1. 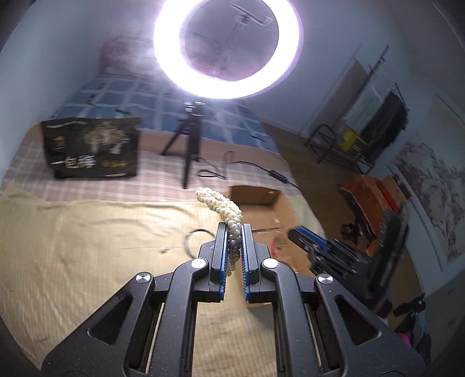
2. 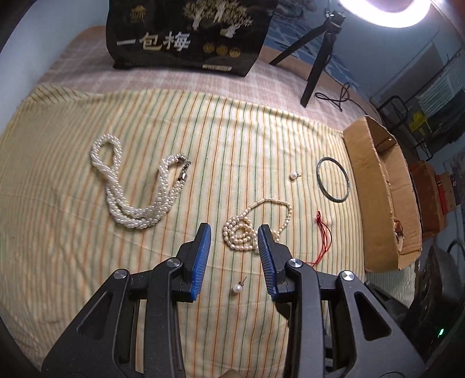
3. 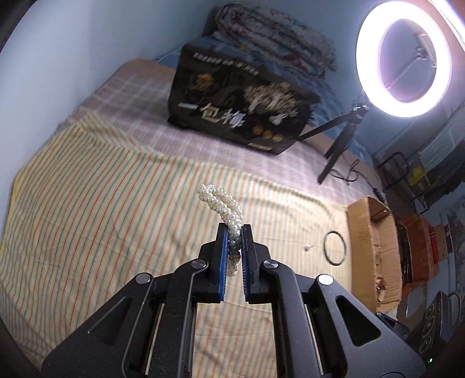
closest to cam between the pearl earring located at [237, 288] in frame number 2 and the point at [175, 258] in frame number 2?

point at [175, 258] in frame number 2

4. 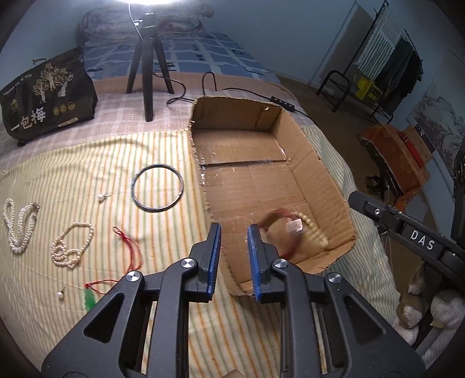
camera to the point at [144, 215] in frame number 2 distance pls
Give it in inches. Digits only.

5.5

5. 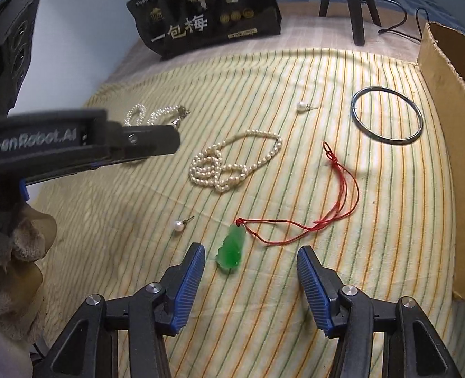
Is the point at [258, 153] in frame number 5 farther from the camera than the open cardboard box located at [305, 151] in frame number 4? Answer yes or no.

no

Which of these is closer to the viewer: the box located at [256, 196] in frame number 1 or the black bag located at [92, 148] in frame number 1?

black bag

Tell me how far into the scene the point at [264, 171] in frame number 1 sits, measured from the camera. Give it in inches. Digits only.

24.2

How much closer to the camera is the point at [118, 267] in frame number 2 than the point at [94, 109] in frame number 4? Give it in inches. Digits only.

5.4

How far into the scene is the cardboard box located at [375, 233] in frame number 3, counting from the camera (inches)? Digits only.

14.2

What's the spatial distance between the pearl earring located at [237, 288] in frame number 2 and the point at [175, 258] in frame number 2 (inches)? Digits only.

3.5

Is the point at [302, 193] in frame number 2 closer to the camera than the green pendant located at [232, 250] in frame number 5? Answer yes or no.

no

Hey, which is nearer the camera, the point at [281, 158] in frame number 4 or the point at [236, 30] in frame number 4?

point at [281, 158] in frame number 4

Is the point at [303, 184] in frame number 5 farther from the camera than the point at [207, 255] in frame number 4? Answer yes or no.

yes

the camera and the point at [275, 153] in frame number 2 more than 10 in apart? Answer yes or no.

no

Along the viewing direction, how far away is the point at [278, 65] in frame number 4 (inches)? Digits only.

59.1

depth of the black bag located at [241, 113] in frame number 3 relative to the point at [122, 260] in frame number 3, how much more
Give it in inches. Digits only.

4.7

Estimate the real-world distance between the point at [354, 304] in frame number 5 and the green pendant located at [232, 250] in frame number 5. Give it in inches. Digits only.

3.4

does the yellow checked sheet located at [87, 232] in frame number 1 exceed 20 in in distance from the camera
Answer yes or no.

no

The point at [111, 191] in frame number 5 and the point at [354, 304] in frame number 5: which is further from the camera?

point at [111, 191] in frame number 5

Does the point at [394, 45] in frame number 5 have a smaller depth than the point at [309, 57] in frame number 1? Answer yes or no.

yes

